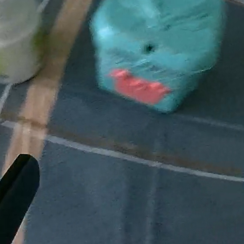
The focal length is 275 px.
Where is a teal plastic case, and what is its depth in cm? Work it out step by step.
Position in the image: (157, 43)
Opposite edges: (94, 12), (217, 61)
Apparent size = √((217 − 94)² + (61 − 12)²) = 132 px
Actual size ≈ 8.2 cm
Depth = focal length × actual size ÷ apparent size = 275 × 8.2 ÷ 132 = 17.1 cm
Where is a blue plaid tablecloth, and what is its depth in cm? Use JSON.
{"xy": [141, 222], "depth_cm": 17.8}
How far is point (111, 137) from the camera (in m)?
0.207
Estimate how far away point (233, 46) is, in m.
0.274
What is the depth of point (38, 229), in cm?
16.2
